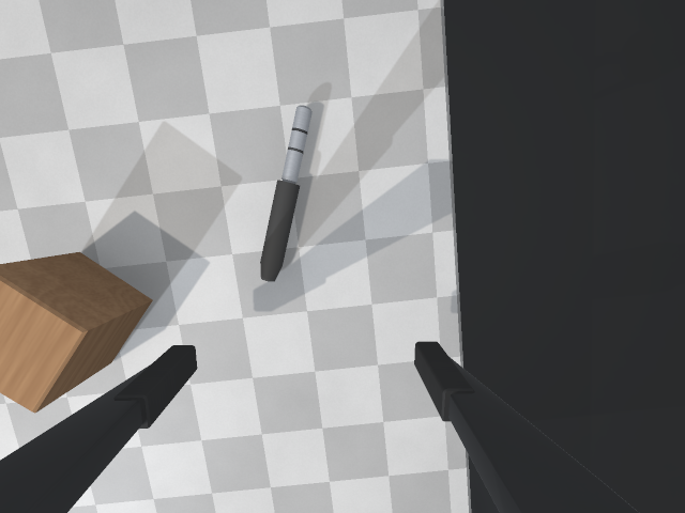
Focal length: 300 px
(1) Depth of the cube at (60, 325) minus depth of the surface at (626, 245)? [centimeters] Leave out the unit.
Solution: -91.2
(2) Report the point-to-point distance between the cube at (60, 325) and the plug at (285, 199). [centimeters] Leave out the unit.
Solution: 8.6
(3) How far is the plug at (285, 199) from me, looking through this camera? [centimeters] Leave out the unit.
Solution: 12.1
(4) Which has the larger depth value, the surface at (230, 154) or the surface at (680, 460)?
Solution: surface at (680, 460)
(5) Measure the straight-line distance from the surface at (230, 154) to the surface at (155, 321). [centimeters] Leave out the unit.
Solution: 8.2
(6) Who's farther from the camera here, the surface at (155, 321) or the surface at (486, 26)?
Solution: surface at (486, 26)
